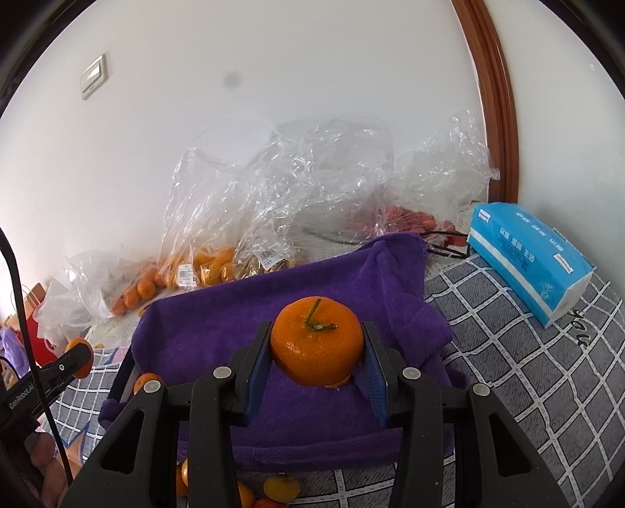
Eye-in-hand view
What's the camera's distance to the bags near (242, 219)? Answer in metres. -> Approximately 0.357 metres
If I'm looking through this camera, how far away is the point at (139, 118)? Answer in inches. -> Approximately 11.7 inches
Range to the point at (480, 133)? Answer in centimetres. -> Approximately 36.1 centimetres
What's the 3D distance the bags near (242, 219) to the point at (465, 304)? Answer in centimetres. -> Approximately 32.5 centimetres
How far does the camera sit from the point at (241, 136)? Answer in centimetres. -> Approximately 35.1 centimetres
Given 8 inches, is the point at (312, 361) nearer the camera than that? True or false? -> True
